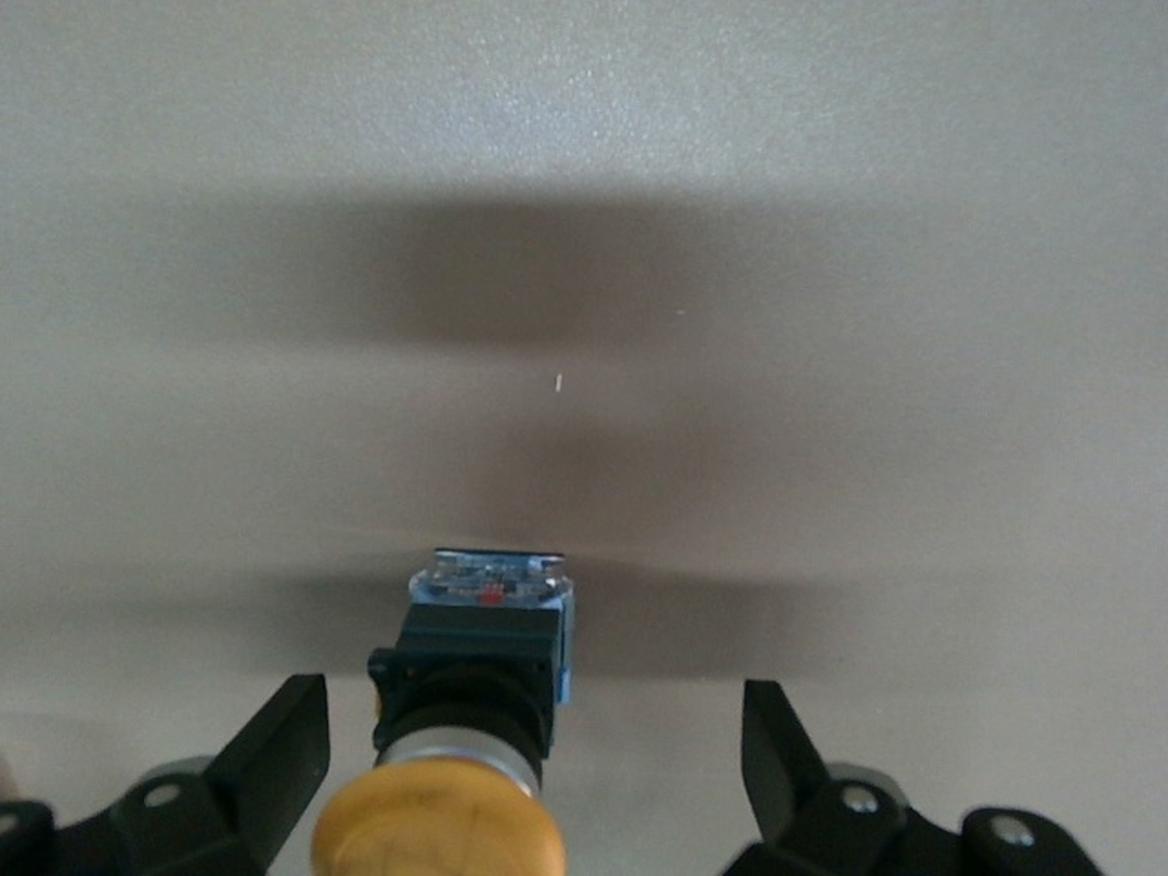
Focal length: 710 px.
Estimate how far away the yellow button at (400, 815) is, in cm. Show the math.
Real span: about 3.3 cm
Edge pixels: (320, 815), (550, 815)
Span in the image = 550 - 320 = 230 px
Depth = focal length * real span / span in the image = 710 * 3.3 / 230 = 10.2 cm
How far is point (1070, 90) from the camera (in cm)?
14.1
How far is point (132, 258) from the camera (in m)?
0.148
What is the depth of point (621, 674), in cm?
18.2
